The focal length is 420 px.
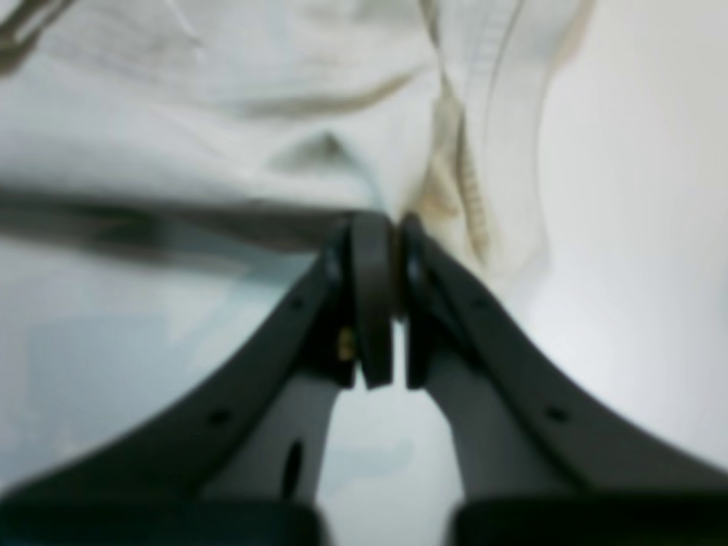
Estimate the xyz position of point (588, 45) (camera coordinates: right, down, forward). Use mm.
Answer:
(79, -80, 140)

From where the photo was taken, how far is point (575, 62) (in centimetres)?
14.1

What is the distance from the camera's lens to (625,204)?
5.98 inches

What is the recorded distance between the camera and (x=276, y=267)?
15.0 centimetres

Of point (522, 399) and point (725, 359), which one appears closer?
point (522, 399)

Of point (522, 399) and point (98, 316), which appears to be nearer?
point (522, 399)

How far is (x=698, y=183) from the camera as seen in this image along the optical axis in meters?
0.150

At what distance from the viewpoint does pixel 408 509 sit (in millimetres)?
181

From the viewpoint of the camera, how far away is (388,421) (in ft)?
0.562

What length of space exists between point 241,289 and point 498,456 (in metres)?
0.114

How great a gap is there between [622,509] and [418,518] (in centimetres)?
17.0

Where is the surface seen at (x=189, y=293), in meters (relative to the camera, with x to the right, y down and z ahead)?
(-0.063, 0.007, 0.158)

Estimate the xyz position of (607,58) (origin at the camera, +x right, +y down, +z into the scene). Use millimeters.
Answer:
(87, -76, 141)

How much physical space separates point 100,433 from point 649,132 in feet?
0.790

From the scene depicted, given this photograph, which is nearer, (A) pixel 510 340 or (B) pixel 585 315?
(A) pixel 510 340

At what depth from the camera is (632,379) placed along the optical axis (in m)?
0.169

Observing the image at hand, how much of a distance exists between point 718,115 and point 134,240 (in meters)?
0.219

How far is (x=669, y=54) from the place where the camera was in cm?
14.1

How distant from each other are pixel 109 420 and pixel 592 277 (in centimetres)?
19.9

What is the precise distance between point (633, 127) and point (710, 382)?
0.115 m

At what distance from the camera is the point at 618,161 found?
0.487ft
